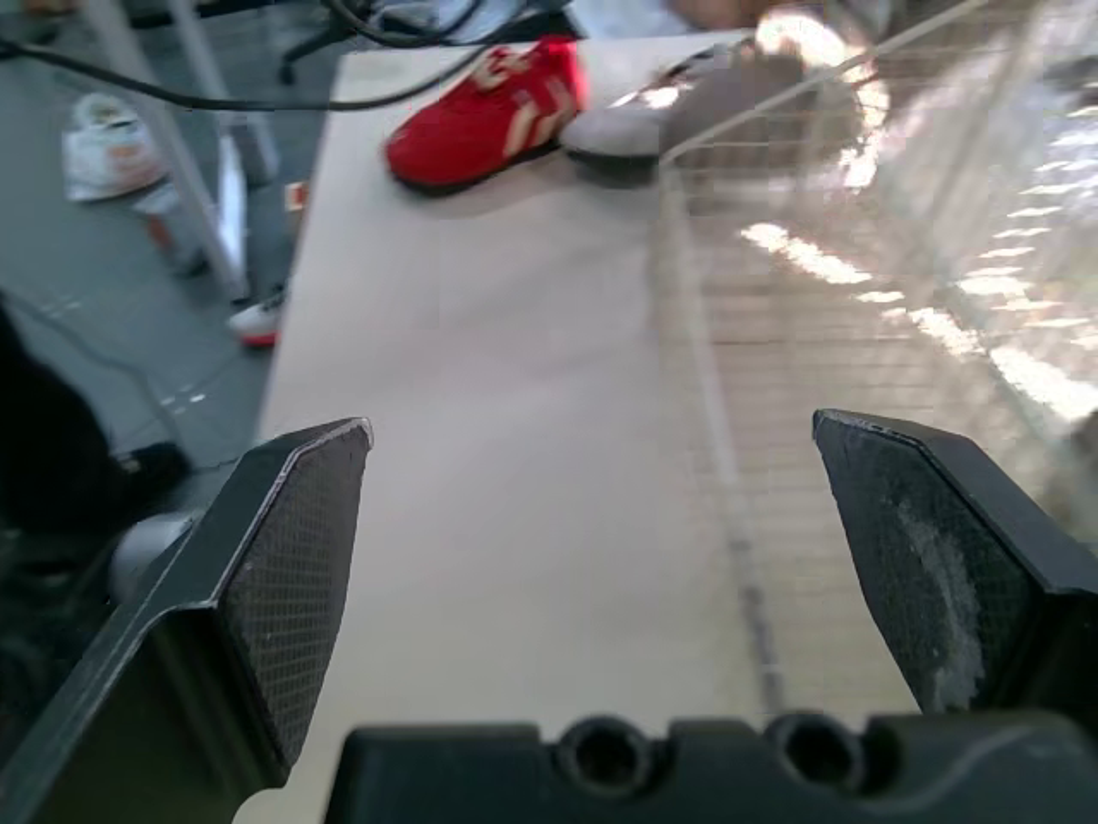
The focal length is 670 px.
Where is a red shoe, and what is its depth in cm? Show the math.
Location: (501, 119)
Endpoints: (387, 159), (580, 73)
Size in pixels = sqrt((580 - 387)^2 + (159 - 73)^2) = 211 px
Actual size: about 15.3 cm
Depth = focal length * actual size / size in pixels = 670 * 15.3 / 211 = 48.6 cm
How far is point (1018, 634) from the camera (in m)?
0.060
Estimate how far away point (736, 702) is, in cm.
25.1
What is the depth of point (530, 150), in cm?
48.2
